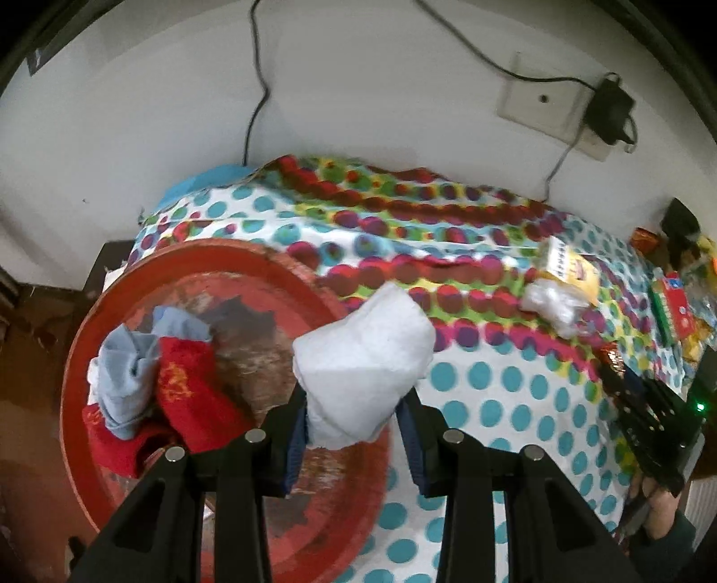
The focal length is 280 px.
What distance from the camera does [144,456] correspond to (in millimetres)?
136

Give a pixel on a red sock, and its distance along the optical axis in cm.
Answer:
(188,395), 14.1 cm

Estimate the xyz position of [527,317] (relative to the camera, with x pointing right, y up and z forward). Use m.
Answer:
(0.176, -0.008, 0.238)

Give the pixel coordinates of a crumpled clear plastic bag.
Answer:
(553, 302)

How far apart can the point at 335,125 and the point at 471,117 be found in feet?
0.50

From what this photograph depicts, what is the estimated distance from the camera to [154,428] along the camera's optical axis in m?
0.15

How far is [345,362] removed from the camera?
95 mm

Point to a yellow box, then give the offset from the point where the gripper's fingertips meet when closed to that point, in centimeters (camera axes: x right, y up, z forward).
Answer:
(573, 268), offset (23.8, 7.9, 9.5)

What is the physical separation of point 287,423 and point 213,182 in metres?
0.30

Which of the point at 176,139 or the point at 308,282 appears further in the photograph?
the point at 176,139

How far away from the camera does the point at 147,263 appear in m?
0.22

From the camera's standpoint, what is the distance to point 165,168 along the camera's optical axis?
1.000ft

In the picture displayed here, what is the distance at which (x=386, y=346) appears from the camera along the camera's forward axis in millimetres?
94

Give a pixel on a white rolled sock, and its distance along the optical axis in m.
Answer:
[365,366], 0.093 m

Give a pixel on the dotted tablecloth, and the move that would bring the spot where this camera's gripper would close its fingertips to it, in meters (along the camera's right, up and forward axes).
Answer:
(484, 381), offset (0.113, -0.028, 0.082)

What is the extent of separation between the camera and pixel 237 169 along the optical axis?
274 millimetres

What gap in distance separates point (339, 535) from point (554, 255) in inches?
12.56

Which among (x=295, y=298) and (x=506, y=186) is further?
(x=506, y=186)

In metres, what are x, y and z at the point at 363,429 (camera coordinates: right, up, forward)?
(0.004, -0.045, 0.097)

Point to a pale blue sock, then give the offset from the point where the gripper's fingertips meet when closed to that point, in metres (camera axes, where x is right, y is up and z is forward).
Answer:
[130, 358], offset (-0.145, 0.003, 0.003)

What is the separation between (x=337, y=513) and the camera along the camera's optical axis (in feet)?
0.54

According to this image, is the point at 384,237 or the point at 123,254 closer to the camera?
the point at 384,237

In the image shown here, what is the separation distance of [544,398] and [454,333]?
0.374 ft
